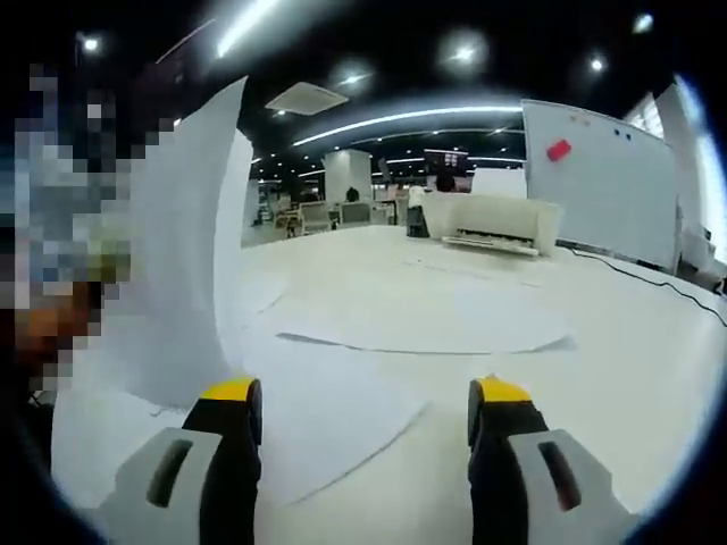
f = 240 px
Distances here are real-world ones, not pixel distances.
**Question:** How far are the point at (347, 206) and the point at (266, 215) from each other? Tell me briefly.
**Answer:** 2.39 m

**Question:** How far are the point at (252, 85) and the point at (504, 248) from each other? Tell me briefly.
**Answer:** 3.57 m

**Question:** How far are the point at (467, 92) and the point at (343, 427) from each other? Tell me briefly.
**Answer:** 4.17 m

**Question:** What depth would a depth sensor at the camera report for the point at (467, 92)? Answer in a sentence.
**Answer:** I'd estimate 2.62 m.

